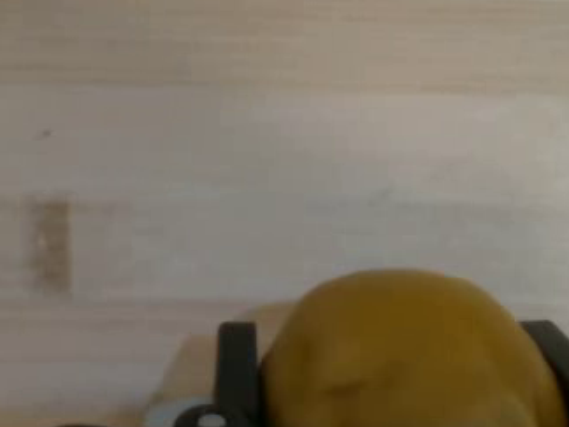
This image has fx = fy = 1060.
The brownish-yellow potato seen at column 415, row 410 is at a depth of 148 millimeters.
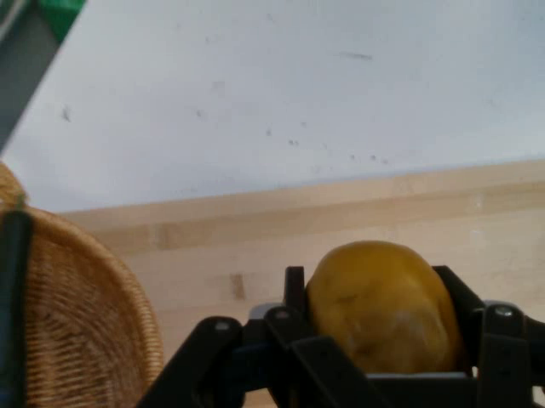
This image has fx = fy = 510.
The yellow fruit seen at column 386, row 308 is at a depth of 144 millimeters.
